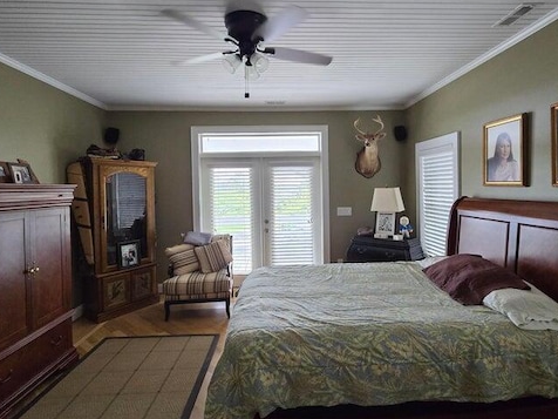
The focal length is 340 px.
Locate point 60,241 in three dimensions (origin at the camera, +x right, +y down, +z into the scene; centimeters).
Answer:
(-183, 26, 287)

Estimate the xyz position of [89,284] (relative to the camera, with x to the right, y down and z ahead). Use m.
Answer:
(-2.16, 0.85, 3.94)

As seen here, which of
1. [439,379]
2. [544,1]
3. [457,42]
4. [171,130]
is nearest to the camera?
[439,379]

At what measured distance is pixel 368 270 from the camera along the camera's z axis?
9.59 ft

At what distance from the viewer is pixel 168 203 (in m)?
4.73

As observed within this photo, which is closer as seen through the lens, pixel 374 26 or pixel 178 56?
pixel 374 26

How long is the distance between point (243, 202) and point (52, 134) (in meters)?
2.35

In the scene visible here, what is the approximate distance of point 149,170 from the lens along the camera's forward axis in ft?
14.0

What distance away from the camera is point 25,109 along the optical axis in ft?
10.4

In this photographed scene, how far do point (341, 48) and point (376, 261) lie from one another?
248 centimetres

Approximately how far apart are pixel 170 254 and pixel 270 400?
2.74 m

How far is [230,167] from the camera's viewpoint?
15.7 feet

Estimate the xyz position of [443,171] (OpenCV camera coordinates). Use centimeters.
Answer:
(187, -43, 381)

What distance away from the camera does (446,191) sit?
377cm

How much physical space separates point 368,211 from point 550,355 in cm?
322

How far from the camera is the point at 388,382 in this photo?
1672mm

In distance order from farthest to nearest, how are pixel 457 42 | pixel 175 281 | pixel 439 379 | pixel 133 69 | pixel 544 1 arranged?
1. pixel 175 281
2. pixel 133 69
3. pixel 457 42
4. pixel 544 1
5. pixel 439 379

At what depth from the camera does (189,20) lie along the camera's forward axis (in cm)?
192

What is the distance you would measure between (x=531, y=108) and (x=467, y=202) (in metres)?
0.93

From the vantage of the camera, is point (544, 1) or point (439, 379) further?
point (544, 1)

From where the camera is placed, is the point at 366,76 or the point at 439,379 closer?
the point at 439,379

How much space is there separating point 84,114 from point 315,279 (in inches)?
135

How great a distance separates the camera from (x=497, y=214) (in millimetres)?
2632
